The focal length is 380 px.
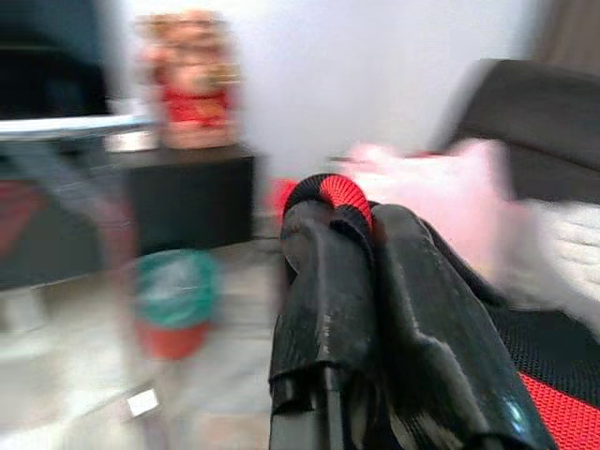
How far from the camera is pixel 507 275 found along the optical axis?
0.798m

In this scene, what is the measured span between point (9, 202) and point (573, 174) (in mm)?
1289

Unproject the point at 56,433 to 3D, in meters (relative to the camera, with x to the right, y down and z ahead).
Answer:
(-0.589, 0.506, 0.910)

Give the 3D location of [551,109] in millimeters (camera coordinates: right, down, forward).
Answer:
(587, -266, 897)

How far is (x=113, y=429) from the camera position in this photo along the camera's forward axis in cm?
92.8

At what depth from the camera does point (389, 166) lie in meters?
0.790

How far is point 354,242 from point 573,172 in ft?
3.347

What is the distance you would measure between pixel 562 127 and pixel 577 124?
28mm

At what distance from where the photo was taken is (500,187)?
96.0 centimetres

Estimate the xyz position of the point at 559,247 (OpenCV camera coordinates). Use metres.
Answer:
(0.495, 0.050, 0.734)

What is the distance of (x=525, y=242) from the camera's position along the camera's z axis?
786 mm

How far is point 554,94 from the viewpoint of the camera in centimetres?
89.4

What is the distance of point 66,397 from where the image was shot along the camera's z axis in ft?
3.258

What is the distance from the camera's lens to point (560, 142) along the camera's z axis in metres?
0.887

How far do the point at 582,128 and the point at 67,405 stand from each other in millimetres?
1418

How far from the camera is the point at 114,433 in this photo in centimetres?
91.9

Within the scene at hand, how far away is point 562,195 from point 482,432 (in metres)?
1.005
